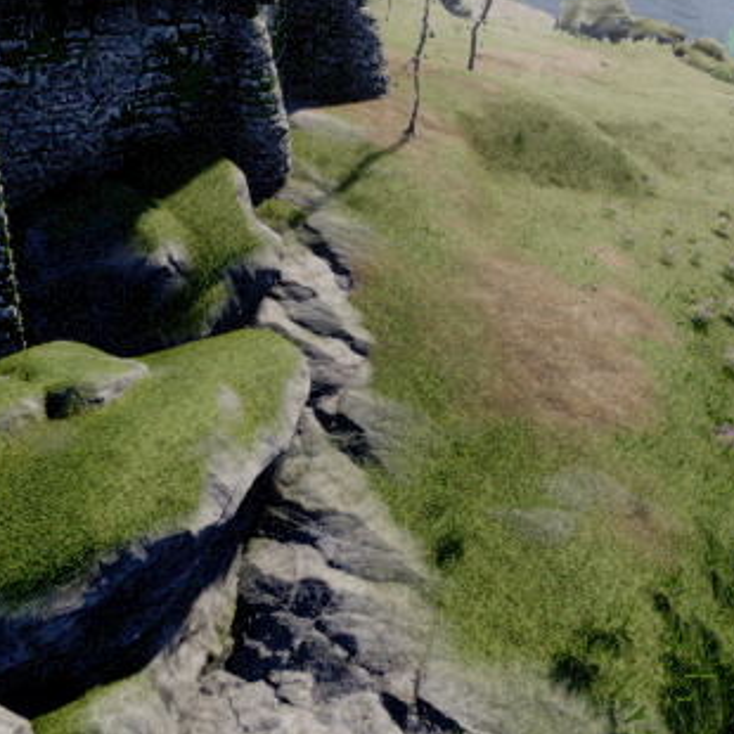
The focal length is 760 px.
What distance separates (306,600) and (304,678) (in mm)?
1727

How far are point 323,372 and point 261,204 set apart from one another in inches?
273

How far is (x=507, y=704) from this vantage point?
12553mm

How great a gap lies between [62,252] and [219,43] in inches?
307

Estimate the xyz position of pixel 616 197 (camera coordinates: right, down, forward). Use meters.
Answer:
(10.29, -7.14, 30.85)

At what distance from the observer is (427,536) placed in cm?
1567

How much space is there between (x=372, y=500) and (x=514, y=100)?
2298 centimetres

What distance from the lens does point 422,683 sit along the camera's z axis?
1299 cm

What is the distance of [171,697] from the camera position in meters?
13.3

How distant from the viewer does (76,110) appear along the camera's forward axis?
776 inches

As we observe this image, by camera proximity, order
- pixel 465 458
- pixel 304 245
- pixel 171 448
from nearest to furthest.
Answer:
pixel 171 448
pixel 465 458
pixel 304 245

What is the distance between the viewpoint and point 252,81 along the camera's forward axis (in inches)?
868

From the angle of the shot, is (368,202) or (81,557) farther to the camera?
(368,202)

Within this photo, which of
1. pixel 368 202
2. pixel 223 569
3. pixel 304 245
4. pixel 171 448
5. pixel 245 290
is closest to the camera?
pixel 171 448

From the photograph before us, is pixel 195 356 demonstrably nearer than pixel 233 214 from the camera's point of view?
Yes

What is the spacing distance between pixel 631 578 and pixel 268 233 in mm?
12272

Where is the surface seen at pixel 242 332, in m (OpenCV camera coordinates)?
(-3.23, -1.00, 19.58)

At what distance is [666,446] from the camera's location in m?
17.9

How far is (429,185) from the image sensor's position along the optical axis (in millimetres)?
25789

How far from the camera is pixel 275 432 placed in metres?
16.1

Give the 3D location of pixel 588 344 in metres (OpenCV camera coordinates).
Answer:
(5.83, -0.72, 20.27)

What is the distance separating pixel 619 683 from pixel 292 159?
18513mm

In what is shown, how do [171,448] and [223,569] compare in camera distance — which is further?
[223,569]
